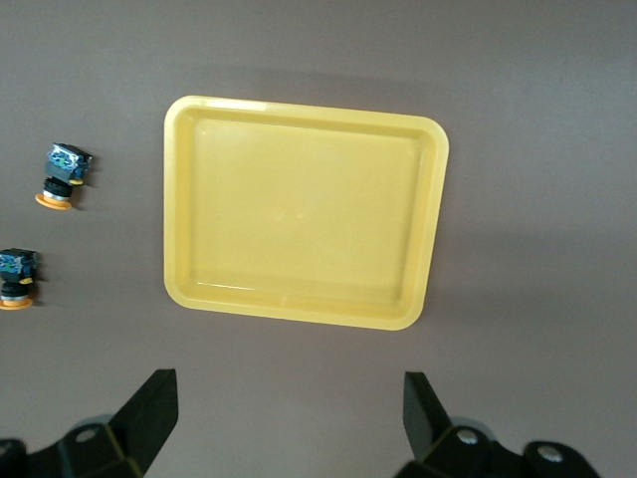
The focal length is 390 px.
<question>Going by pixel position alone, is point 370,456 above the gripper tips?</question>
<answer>No.</answer>
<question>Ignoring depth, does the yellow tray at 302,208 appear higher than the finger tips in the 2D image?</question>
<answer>Yes.</answer>
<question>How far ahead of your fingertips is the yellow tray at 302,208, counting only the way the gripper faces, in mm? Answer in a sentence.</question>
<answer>Measured along the approach axis, the fingertips are short of the yellow tray at 302,208 by 340 millimetres.</answer>
